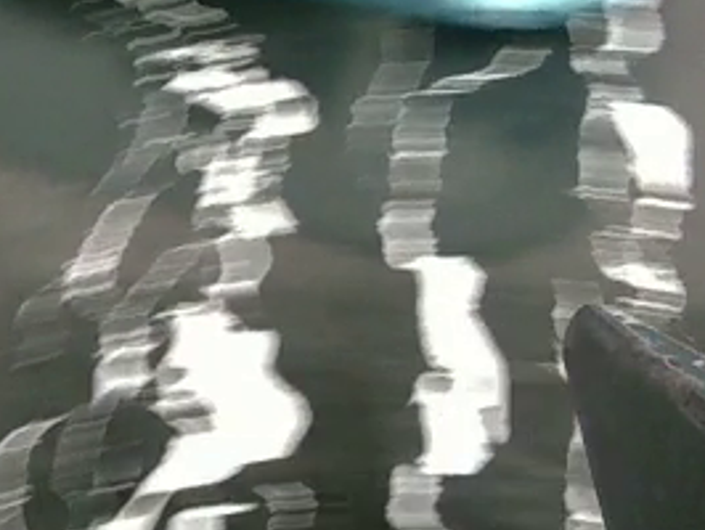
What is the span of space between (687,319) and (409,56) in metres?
0.098

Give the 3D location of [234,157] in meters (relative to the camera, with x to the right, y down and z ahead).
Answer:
(-0.030, -0.027, 0.260)

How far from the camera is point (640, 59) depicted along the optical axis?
287 mm

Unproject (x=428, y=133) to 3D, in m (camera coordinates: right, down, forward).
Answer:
(0.019, -0.034, 0.269)

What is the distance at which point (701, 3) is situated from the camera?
298 millimetres

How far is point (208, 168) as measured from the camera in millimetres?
258

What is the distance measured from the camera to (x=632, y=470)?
0.435 feet

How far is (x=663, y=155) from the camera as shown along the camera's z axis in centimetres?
27.4

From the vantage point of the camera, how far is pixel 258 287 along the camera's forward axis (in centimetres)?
24.6

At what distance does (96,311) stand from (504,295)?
97mm

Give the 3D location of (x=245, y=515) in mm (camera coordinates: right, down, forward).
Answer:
(-23, 54, 224)

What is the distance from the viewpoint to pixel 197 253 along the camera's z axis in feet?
0.813

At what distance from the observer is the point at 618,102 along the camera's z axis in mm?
280

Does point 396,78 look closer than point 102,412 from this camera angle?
No

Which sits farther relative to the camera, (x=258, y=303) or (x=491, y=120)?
(x=491, y=120)

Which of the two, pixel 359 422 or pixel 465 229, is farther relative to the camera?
pixel 465 229

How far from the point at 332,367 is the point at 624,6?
13.7 cm

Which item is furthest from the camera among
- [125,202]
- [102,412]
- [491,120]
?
[491,120]

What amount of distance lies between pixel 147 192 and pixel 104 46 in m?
0.046

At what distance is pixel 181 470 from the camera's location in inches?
8.89

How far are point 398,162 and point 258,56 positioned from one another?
0.048 m

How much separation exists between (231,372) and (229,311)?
0.049ft

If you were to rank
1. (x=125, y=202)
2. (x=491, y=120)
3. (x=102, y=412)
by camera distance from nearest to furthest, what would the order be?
1. (x=102, y=412)
2. (x=125, y=202)
3. (x=491, y=120)
